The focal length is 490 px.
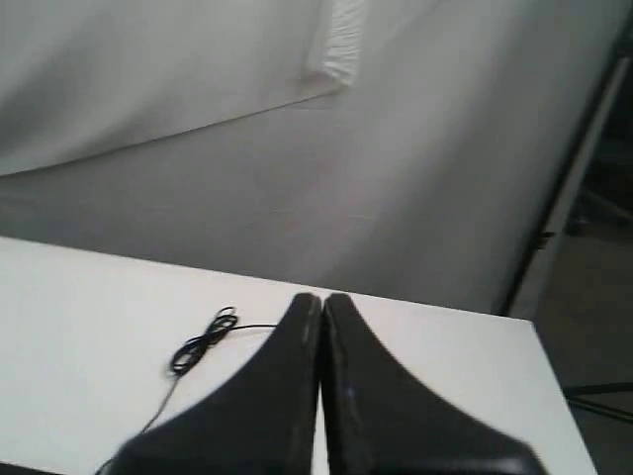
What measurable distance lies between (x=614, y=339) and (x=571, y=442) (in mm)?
1718

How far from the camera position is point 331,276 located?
3.784 feet

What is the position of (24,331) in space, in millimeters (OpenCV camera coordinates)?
(-326, 127, 550)

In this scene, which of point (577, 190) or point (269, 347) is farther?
point (577, 190)

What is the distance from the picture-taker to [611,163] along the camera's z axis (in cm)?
274.7

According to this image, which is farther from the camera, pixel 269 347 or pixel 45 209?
pixel 45 209

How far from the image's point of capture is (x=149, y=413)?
470 mm

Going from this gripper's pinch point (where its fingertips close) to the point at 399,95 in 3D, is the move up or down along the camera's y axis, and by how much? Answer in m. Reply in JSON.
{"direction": "up", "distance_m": 0.276}

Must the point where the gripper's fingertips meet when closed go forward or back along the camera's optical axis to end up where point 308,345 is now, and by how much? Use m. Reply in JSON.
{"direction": "back", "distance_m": 0.031}

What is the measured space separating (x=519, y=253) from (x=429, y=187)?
0.263 metres

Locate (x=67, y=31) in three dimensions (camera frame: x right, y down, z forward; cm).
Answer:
(-46.4, -34.7, 92.0)

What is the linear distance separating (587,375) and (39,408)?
5.869 ft

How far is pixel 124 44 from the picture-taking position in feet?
3.054

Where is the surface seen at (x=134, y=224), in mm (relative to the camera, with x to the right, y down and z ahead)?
(-413, 16, 1113)

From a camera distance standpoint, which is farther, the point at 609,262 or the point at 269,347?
the point at 609,262

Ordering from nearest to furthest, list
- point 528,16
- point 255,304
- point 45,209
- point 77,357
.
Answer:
point 77,357 < point 255,304 < point 528,16 < point 45,209

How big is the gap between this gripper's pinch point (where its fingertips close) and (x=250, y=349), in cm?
45.9

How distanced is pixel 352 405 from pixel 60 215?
3.907ft

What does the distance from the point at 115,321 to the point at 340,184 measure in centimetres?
59.4

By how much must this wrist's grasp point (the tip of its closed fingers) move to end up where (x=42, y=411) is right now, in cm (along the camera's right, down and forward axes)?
(-25.8, 14.8, 34.0)

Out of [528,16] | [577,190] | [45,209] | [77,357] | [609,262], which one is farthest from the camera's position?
[609,262]

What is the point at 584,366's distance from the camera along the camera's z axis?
1758 millimetres

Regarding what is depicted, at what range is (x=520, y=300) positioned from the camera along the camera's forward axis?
112.2cm

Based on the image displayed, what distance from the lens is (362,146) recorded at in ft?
3.354

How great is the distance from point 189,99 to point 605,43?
2.620 ft

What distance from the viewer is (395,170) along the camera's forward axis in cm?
104.1

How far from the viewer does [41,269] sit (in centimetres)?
65.1
